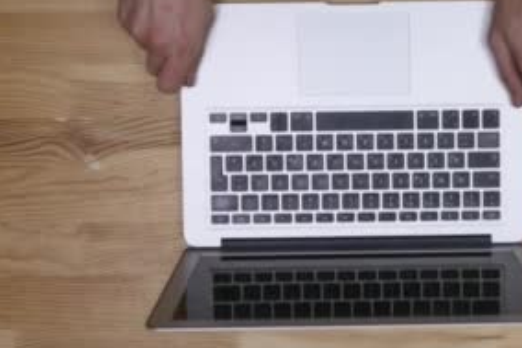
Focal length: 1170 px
Question: What's the distance from my viewpoint to the laptop near (353, 174), in centimetres? Format: JSON
Answer: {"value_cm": 109.2}

Question: How long is the keyboard key near (366, 120) at its longest point, in centimetres? Format: JSON
Answer: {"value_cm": 8.8}

Question: In the actual world, the key row near (359, 218) is how far from the laptop lid near (357, 284), in centimetres? Format: JSON
Answer: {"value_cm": 7.8}

Question: Length of the laptop keyboard near (353, 168), in centimetres? Format: JSON
Answer: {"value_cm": 26.8}

